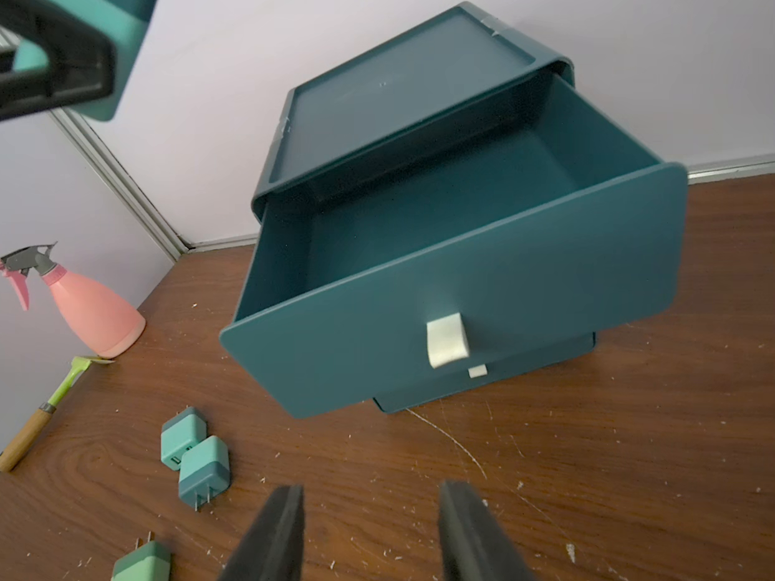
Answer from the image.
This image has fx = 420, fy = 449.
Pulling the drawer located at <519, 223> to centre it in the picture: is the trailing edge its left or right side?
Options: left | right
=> right
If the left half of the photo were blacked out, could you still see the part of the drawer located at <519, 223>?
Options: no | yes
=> yes
